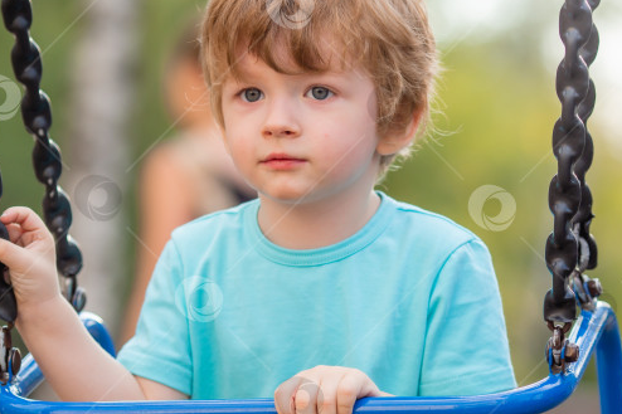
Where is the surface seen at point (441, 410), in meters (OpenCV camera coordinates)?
(0.14, 0.22, 1.19)

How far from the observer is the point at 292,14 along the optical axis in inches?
61.6

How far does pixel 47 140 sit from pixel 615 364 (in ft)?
2.96

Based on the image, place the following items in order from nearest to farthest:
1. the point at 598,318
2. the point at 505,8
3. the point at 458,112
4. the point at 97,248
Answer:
the point at 598,318 → the point at 97,248 → the point at 458,112 → the point at 505,8

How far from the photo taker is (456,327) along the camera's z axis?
1.53 meters

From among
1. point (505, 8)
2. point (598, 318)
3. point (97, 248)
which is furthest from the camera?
point (505, 8)

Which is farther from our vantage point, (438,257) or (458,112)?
(458,112)

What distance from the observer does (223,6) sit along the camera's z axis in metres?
1.65

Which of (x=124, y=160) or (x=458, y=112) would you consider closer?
(x=124, y=160)

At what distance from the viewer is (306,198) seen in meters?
1.59

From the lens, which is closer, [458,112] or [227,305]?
[227,305]

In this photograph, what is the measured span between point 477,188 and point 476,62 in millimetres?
2170

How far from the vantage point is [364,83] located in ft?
5.12

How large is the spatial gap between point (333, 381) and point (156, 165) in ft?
6.06

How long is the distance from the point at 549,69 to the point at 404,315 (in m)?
15.9

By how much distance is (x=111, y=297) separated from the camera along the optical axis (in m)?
4.81

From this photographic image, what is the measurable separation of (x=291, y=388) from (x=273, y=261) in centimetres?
44

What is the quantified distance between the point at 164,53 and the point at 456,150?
4.66 metres

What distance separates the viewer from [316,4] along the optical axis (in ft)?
5.17

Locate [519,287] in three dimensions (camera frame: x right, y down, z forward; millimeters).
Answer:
(2948, 1142, 16017)

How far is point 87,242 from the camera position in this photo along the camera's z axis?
473cm

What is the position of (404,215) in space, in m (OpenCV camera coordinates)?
(0.14, 0.01, 1.69)

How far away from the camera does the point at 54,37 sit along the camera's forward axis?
1051cm
